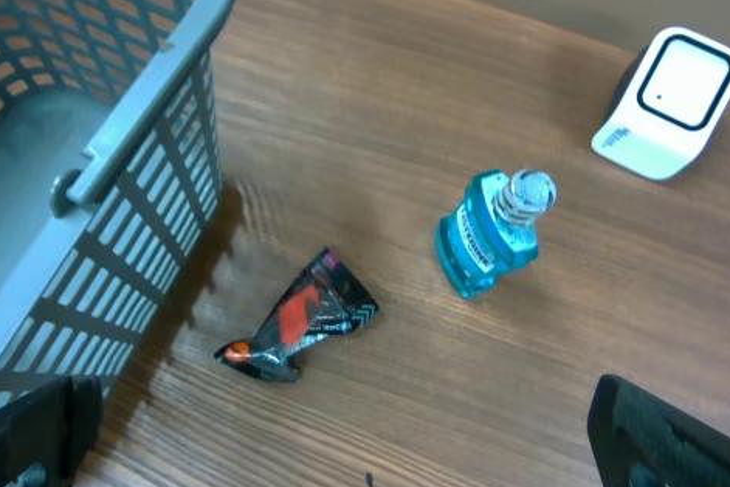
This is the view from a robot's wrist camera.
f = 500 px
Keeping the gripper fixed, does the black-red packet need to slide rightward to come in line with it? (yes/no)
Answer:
yes
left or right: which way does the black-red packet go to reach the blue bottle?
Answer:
right
